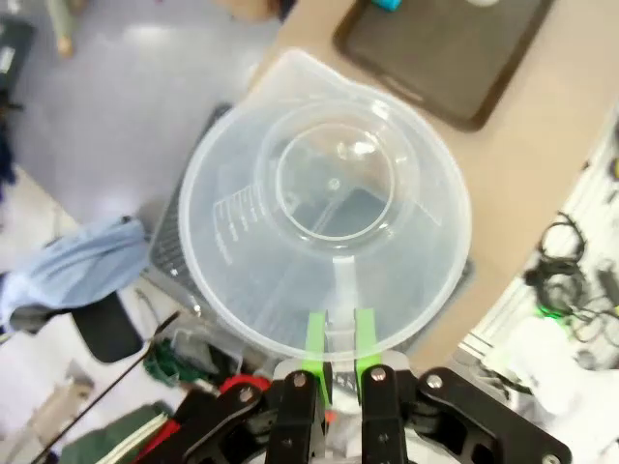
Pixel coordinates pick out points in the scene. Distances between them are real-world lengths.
The direct distance between pixel (x=125, y=147) and pixel (x=443, y=246) works out to 1.919m.
Checking pixel (x=291, y=177) against pixel (x=125, y=147), the farther from the camera turns out to be pixel (x=125, y=147).
Of pixel (x=552, y=95) and pixel (x=19, y=150), the one nearer the lens is pixel (x=552, y=95).
Of pixel (x=239, y=356) and pixel (x=496, y=198), the camera is closer to pixel (x=496, y=198).
The straight-line distance between pixel (x=19, y=150) and pixel (x=291, y=177) is 2.714m.
The camera sees pixel (x=443, y=246) at a depth of 0.119m.
